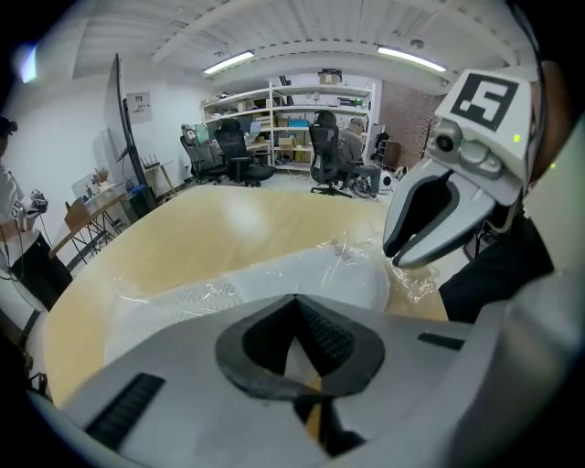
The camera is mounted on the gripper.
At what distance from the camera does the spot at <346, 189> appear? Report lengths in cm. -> 237.9 cm
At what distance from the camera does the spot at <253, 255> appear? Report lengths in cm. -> 17.7 cm
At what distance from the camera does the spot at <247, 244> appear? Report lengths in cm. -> 19.4 cm
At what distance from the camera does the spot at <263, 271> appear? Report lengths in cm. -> 15.2 cm
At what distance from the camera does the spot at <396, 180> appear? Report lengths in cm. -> 335.5 cm
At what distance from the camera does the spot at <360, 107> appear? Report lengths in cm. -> 194.2 cm
